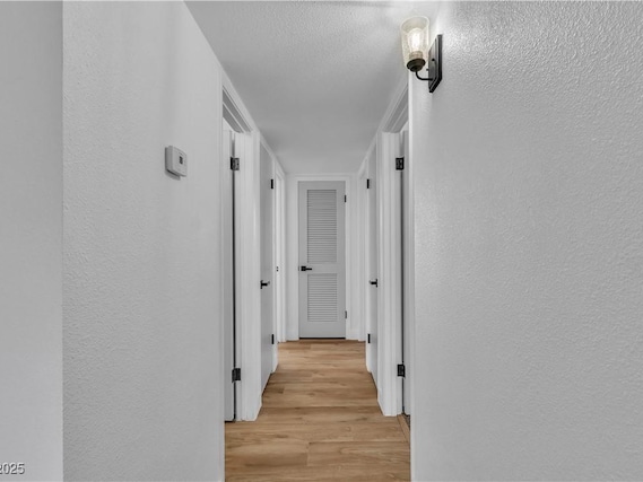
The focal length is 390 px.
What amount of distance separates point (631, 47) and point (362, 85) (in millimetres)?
1733

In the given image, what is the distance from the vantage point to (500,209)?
0.91 metres

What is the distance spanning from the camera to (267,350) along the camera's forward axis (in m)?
3.30

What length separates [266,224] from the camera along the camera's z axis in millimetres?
3372

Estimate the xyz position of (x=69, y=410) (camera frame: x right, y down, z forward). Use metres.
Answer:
(-0.52, 0.35, 0.79)

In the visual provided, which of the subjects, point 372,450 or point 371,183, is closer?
point 372,450

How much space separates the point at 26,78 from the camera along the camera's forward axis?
2.55ft

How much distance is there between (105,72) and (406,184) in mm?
2090

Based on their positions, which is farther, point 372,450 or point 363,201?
point 363,201

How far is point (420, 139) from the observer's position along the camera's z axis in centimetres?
160

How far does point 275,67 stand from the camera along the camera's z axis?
192 cm

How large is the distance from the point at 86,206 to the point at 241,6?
3.28ft

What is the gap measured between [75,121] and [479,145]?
0.96 metres

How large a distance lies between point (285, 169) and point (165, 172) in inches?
134

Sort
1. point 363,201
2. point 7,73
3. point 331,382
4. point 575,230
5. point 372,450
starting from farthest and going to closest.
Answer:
point 363,201, point 331,382, point 372,450, point 7,73, point 575,230

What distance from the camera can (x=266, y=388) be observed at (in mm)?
3175

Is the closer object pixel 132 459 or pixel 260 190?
pixel 132 459

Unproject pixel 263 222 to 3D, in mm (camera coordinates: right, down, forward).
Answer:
(-485, -152, 3251)

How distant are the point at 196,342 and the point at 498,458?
1139mm

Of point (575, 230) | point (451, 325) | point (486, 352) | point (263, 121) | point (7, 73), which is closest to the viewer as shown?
point (575, 230)

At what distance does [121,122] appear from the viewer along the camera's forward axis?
3.26 ft

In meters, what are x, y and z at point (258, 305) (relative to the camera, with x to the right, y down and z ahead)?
(-0.46, 0.47, 2.82)

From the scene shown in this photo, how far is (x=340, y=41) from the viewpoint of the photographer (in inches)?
65.9
